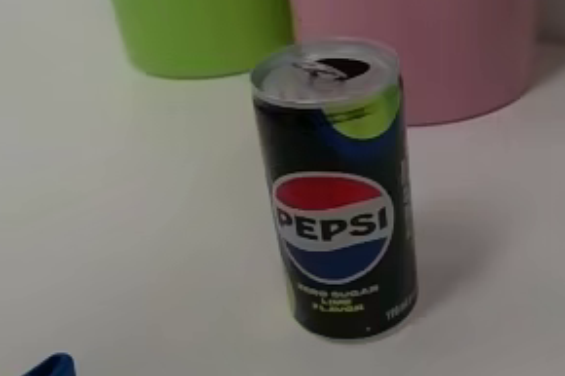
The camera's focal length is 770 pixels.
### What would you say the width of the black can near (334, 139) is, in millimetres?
Around 48 millimetres across.

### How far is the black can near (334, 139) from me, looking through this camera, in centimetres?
Its depth is about 24.6 centimetres.

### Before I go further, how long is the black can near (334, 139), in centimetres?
Roughly 11.2 centimetres.

